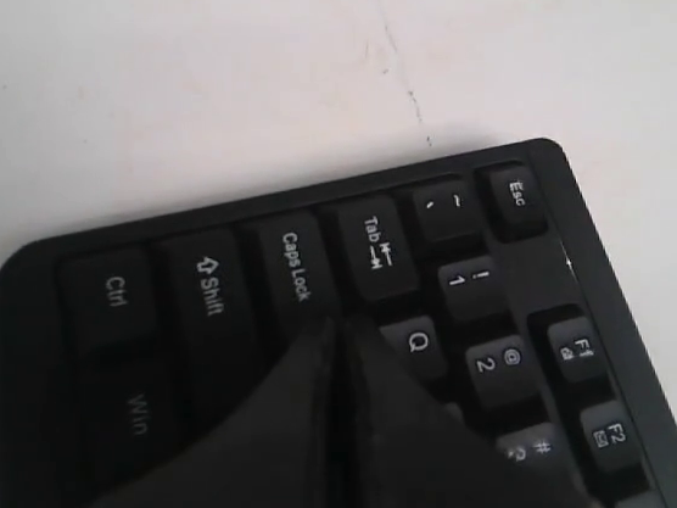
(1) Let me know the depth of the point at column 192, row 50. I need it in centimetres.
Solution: 16.3 cm
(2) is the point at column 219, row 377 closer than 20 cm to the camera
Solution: yep
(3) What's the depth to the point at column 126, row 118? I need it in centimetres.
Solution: 15.4 cm
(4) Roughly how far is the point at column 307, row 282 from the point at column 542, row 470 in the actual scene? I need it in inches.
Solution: 2.5 in
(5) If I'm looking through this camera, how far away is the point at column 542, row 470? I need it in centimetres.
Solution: 13.0 cm
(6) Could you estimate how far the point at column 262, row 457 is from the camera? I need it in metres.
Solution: 0.067 m
